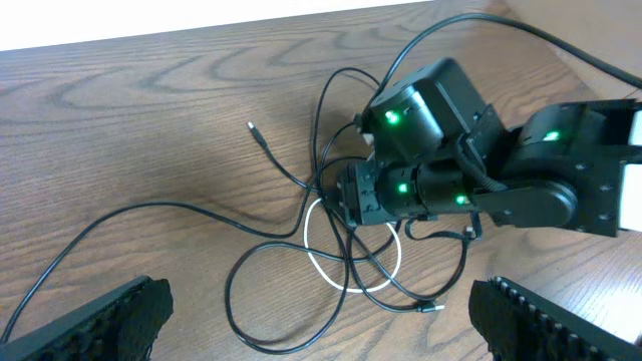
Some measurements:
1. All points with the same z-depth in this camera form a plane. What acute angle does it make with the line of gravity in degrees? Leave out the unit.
58
